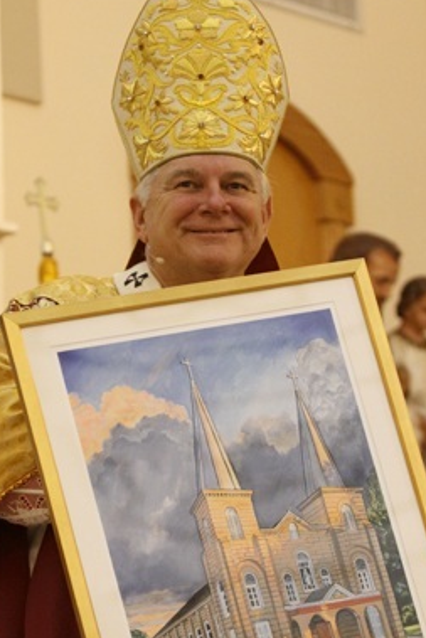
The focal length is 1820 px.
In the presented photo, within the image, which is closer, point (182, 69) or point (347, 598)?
point (347, 598)

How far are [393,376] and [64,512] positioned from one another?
1.93 feet

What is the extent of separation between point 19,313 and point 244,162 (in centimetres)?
59

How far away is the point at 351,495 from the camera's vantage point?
285 cm

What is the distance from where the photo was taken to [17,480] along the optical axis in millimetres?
2930

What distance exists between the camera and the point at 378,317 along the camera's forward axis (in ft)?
9.79

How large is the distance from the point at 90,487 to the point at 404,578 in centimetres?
51

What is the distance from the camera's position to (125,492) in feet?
9.19

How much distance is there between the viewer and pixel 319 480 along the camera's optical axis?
2.86m

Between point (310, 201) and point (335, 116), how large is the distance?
543mm

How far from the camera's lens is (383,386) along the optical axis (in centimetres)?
294

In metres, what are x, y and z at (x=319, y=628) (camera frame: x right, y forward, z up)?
(0.16, 2.76, -0.47)

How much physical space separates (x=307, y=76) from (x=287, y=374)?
25.5 ft

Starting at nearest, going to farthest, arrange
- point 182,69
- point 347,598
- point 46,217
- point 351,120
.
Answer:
1. point 347,598
2. point 182,69
3. point 46,217
4. point 351,120

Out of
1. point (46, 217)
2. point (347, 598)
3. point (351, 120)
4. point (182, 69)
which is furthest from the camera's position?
point (351, 120)

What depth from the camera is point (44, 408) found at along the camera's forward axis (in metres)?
2.81

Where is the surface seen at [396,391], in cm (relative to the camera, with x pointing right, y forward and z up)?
(30, 294, -12)

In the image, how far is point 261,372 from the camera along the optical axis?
9.58 ft

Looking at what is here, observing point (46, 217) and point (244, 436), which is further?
point (46, 217)

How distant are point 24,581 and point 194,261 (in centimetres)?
61

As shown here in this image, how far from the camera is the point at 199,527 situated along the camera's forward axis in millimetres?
2787

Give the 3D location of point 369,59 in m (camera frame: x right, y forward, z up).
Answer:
(0.94, 10.97, 1.55)

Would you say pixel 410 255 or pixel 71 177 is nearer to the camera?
pixel 71 177
